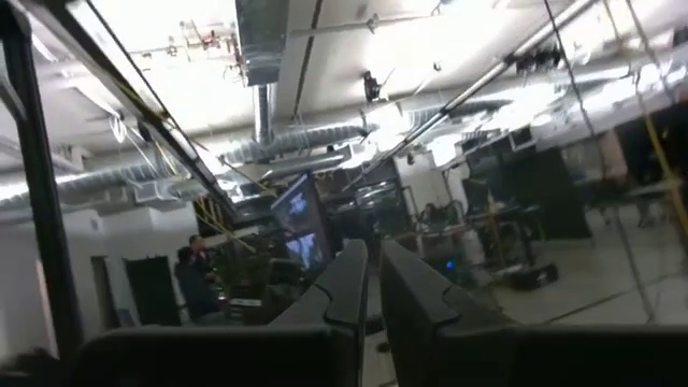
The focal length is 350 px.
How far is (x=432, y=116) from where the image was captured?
17.233ft

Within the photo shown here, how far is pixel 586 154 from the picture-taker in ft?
14.420

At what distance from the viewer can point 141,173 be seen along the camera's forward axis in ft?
15.142

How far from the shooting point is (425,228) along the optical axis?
203.60 inches

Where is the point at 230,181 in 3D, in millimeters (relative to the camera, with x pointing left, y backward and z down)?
(1668, -5252, -226)

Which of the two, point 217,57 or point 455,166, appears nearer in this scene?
point 217,57

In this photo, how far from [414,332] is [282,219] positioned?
1465 millimetres

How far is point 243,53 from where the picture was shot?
106.19 inches

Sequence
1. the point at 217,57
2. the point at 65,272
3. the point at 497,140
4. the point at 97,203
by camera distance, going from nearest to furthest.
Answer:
the point at 65,272 < the point at 217,57 < the point at 97,203 < the point at 497,140

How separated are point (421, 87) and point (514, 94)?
1265 millimetres

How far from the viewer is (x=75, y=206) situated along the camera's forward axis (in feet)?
14.333

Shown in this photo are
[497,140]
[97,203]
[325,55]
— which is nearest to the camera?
[325,55]

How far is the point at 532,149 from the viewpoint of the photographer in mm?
4769

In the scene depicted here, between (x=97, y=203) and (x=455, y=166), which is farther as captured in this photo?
(x=455, y=166)

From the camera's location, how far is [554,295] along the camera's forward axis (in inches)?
149.36

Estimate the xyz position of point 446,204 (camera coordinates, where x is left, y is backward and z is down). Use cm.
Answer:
(-156.3, -515.1, 12.9)

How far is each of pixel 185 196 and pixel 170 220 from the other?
1.281 ft

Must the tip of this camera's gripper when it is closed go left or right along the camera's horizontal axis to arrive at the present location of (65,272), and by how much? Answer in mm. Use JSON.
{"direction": "left", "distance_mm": 532}

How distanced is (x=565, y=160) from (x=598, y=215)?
792 mm

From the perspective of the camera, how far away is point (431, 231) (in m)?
5.137

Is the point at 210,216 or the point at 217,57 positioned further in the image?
the point at 210,216

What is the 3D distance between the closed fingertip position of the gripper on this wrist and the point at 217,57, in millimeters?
3423

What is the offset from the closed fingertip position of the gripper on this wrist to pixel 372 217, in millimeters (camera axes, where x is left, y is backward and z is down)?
(-472, -5254, 313)

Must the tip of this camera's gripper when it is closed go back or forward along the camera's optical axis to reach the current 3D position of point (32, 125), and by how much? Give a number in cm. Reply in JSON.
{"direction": "forward", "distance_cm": 58.8}

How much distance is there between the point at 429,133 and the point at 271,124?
95.20 inches

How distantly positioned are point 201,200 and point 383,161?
9.098 feet

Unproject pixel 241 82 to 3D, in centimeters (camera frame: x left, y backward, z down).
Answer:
(102.4, -356.4, -116.9)
